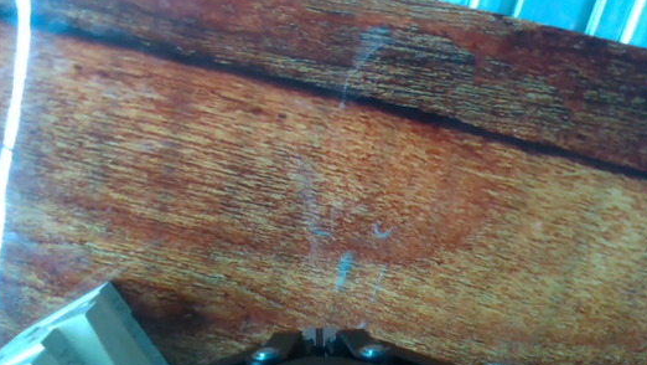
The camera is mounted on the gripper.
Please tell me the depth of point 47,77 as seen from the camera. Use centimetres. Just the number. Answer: 32.5
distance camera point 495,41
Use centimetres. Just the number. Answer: 29.3
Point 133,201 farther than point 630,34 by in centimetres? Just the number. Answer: 5.4
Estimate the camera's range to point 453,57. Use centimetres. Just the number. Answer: 29.8
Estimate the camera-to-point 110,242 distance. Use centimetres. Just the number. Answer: 34.9
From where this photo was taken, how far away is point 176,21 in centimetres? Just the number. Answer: 30.9
